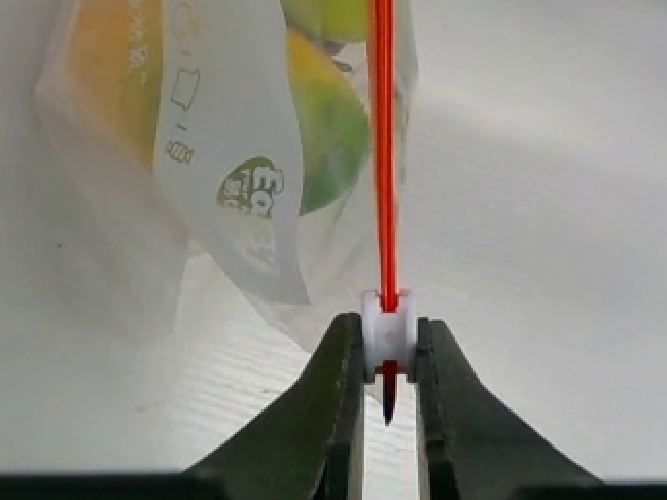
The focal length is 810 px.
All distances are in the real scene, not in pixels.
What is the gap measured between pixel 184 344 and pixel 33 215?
0.08m

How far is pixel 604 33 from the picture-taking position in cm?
45.8

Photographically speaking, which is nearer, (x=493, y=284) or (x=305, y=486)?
(x=305, y=486)

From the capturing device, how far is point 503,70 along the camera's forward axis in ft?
1.41

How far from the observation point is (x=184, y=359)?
346 millimetres

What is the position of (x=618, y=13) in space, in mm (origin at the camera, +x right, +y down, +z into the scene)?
(171, -142, 466)

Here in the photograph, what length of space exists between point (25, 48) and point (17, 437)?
0.17 metres

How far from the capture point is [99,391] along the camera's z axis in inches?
13.17

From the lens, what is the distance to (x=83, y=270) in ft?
1.13

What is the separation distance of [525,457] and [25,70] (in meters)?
0.33

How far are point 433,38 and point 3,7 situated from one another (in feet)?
0.68

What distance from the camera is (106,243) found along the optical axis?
0.35m

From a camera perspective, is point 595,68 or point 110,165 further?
point 595,68

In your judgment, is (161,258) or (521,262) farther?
(521,262)

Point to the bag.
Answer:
[241,5]

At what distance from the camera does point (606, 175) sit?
432mm

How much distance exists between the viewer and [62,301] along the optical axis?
0.34 metres

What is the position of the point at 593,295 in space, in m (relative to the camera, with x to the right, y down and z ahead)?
(0.136, 0.024, 0.410)
